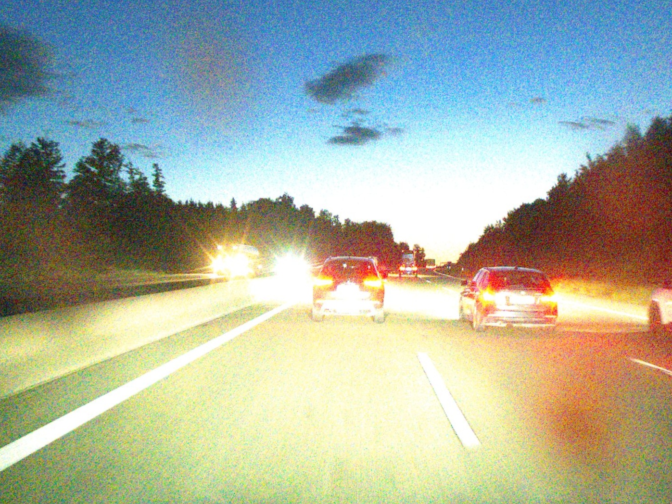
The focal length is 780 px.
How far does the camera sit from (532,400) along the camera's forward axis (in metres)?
8.64

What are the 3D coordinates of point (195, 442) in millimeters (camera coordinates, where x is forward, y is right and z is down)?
(6617, -1185, 1536)

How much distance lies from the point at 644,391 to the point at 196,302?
11723mm

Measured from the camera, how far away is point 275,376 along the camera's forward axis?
10.2 m

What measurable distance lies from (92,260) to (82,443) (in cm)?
7403

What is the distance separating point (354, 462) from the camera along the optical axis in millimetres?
5897

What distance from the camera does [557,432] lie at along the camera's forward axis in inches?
276

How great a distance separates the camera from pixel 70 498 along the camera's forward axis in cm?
505

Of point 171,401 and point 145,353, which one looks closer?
point 171,401

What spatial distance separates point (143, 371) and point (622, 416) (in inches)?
239

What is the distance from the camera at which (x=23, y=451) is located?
6.21 m

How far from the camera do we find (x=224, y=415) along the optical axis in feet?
25.3

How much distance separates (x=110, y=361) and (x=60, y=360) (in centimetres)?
137

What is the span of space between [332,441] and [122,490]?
1.97 meters

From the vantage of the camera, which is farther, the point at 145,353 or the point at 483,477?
the point at 145,353

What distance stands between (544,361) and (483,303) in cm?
452

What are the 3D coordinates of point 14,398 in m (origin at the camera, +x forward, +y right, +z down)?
(8.57, -3.46, 1.51)

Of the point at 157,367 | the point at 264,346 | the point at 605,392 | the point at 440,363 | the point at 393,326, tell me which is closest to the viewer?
the point at 605,392

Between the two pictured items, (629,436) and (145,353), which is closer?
(629,436)

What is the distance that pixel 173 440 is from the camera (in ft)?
21.7

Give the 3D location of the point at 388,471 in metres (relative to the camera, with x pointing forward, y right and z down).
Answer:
(5.70, 0.39, 1.54)

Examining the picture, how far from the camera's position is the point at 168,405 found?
8.26 m

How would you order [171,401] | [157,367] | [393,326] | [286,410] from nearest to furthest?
[286,410]
[171,401]
[157,367]
[393,326]
